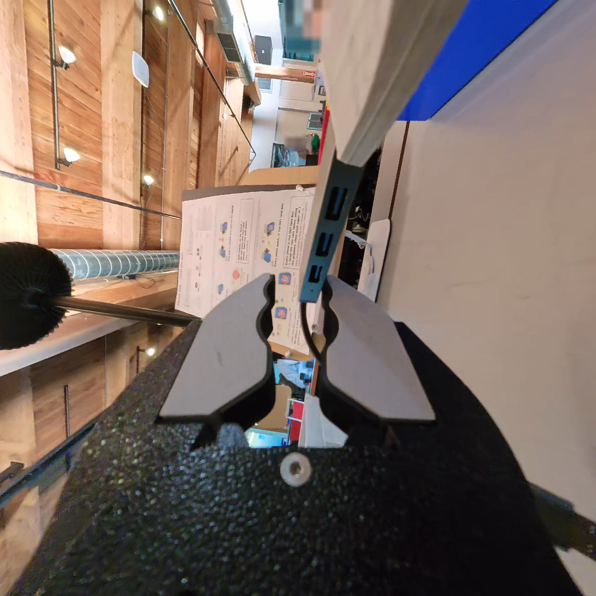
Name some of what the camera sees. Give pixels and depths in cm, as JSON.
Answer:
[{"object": "hub", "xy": [325, 245], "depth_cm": 9.7}]

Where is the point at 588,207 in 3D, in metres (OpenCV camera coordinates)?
(0.138, -0.043, 0.119)

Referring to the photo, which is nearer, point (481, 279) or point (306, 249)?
point (306, 249)

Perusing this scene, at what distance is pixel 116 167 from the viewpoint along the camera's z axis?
300.2cm

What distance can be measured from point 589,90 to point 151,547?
24.0 cm

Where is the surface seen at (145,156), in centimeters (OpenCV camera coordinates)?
(-225.7, -208.3, 369.1)

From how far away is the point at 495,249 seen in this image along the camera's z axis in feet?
0.579

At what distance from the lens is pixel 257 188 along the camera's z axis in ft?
1.583

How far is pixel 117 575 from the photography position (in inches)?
1.46

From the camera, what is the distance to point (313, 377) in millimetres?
1776

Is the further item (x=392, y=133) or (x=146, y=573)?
(x=392, y=133)

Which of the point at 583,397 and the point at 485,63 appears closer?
the point at 583,397

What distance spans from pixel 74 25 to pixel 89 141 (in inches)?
39.36

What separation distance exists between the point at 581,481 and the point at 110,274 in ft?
9.667

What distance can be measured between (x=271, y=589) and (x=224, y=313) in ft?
0.243

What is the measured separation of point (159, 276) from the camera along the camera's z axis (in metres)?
3.494

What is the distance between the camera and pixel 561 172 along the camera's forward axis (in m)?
0.136

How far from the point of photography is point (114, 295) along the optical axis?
271.8cm
